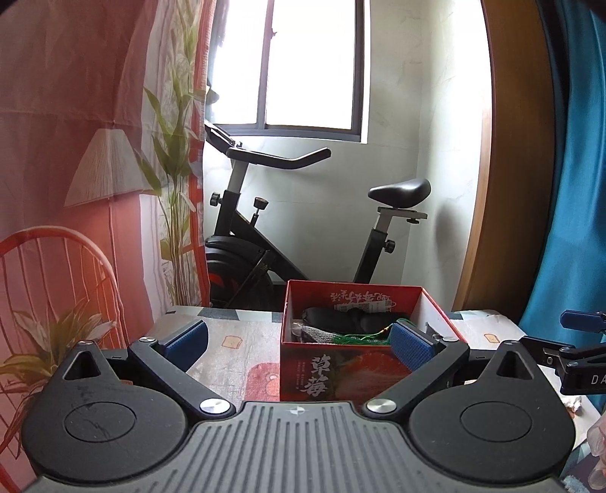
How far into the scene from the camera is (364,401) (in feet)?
1.388

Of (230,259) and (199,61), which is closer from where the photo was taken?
(199,61)

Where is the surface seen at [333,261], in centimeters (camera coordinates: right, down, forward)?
(17.2, 2.8, 140.1)

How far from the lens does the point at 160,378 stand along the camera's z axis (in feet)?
0.219

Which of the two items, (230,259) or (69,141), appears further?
(230,259)

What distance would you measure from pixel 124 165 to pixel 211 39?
1.304 metres

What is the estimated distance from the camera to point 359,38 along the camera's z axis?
115.6cm

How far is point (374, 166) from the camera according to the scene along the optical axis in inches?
49.79

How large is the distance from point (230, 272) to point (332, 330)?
0.673 meters

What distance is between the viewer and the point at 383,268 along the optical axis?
142.5 cm

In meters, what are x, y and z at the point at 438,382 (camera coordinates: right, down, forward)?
(0.040, 0.036, 0.068)

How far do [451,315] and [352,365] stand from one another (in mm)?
501

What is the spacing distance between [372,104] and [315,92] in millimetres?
317

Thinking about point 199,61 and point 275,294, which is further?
point 275,294

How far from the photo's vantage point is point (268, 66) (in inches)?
48.21

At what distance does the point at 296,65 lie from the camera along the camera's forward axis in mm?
1240

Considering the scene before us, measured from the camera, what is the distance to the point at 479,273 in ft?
2.527
